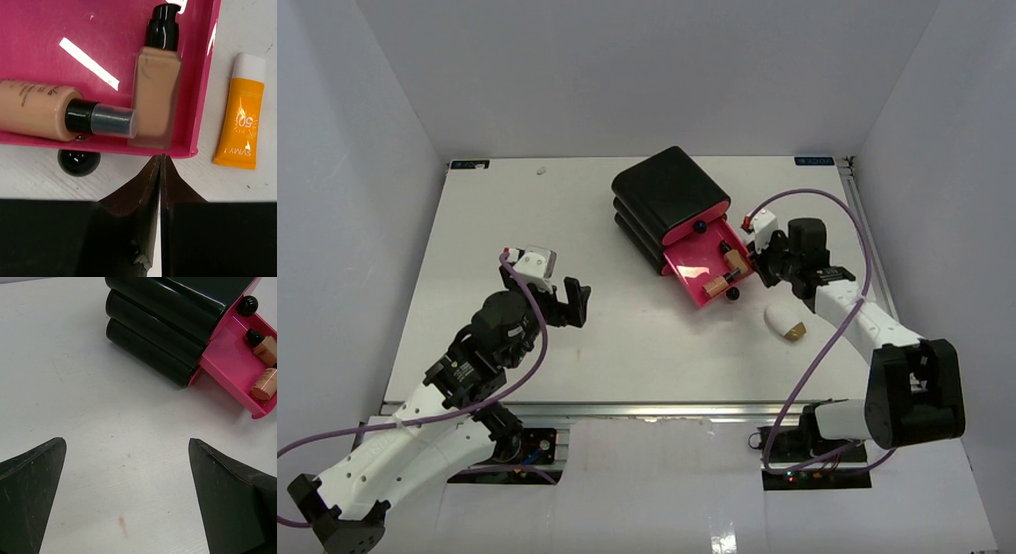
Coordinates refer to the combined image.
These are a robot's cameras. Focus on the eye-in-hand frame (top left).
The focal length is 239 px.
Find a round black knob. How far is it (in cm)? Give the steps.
Position in the image: (79, 161)
Opposite edges: (58, 162), (97, 165)
Apparent size = sqrt((97 - 58)^2 + (165 - 162)^2) = 39 px
True size: about 2.7 cm
Distance from the camera = focal length * true size / apparent size = 239 * 2.7 / 39 = 16.5 cm
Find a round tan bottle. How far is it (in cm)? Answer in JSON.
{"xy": [31, 110], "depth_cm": 14.3}
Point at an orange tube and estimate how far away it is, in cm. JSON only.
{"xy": [240, 119], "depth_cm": 23.8}
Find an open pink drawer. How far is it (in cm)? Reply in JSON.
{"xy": [25, 22], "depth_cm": 16.2}
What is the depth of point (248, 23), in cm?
25.8
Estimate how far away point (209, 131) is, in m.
0.250
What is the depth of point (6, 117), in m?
0.146
